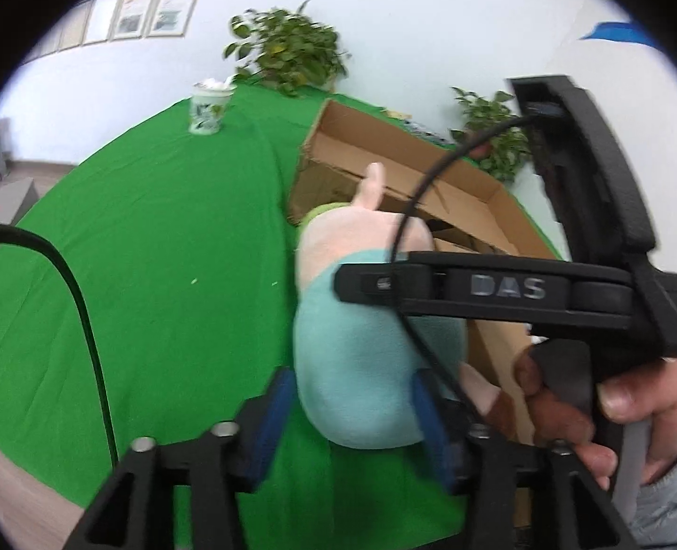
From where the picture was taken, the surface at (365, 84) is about 114.0 cm away.
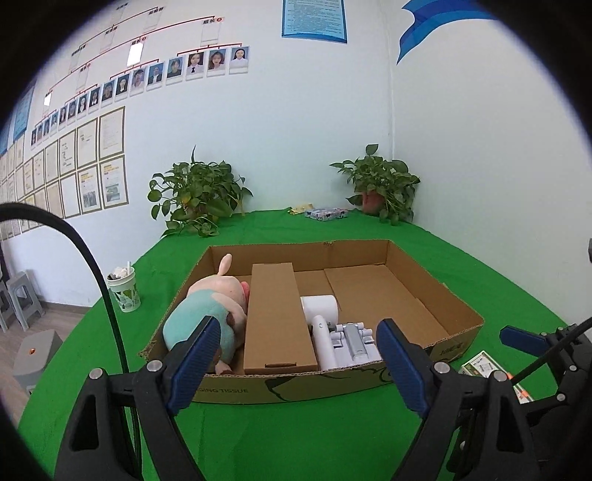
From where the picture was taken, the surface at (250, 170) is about 121.1 cm away.
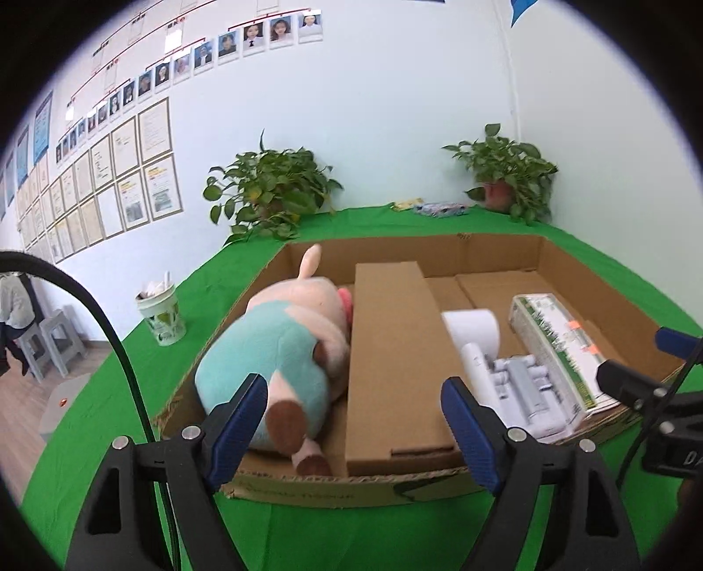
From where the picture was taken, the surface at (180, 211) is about 117.5 cm away.
